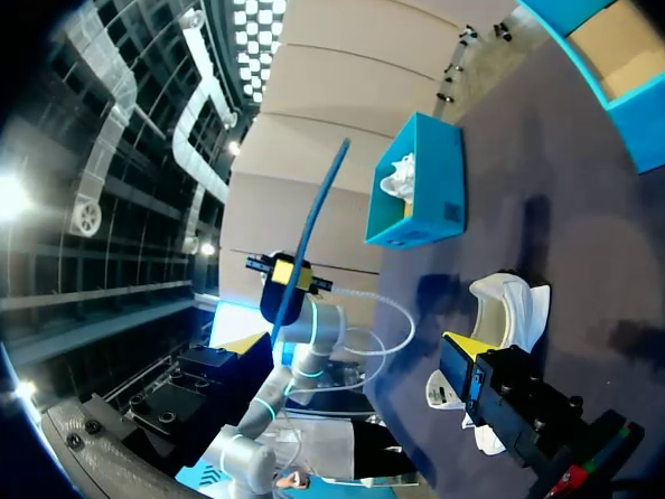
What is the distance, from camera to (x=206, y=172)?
16.442 ft

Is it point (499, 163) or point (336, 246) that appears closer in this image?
point (499, 163)

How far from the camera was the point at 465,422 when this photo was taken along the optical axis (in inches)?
9.49

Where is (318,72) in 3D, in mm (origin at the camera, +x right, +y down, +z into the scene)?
(-189, -1745, 1849)

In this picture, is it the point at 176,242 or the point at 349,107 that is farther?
the point at 176,242

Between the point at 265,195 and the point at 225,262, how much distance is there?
70.7 cm

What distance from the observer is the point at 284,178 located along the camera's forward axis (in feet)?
6.13

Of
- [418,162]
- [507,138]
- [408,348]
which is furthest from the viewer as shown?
[408,348]

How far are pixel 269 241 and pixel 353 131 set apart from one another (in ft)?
4.41

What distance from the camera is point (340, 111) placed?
207.3cm

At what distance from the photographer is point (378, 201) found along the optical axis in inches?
33.14

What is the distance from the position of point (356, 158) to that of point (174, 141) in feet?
12.91

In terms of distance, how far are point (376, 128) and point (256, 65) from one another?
4.01m

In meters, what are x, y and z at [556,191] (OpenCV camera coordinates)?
(0.335, -0.090, 0.227)

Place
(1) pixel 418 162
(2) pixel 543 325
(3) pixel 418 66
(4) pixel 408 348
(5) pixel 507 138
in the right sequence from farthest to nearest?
(3) pixel 418 66, (4) pixel 408 348, (1) pixel 418 162, (5) pixel 507 138, (2) pixel 543 325

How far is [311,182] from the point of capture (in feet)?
6.21

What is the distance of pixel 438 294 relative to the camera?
1.786 ft

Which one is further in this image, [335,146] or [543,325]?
[335,146]

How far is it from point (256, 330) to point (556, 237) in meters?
2.01

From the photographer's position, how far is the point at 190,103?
11.348 ft

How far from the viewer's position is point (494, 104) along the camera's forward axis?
14.58 inches

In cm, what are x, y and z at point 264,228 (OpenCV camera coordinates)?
(-57.9, -17.5, 195.3)

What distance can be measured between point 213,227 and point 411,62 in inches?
233.39
